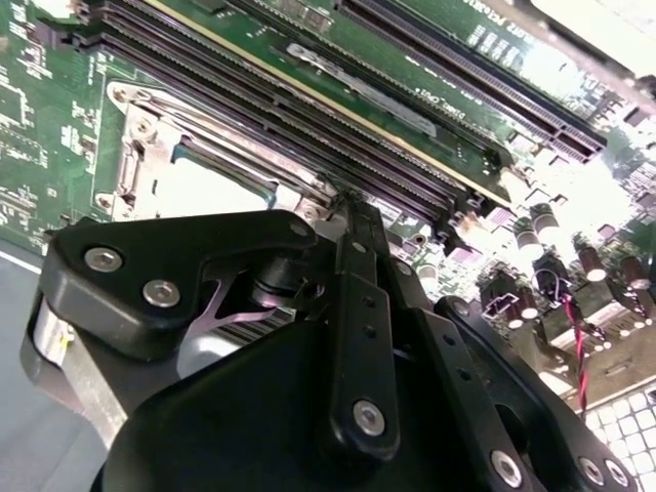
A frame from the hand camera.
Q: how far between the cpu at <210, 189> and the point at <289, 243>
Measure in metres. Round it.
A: 0.07 metres
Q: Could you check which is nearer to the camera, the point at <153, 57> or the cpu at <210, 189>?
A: The point at <153, 57>
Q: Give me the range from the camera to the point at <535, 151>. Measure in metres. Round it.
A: 0.13 metres
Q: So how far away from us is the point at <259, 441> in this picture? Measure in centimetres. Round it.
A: 6 centimetres
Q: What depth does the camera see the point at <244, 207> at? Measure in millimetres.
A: 163 millimetres
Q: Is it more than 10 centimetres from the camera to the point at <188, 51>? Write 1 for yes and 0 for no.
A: 1
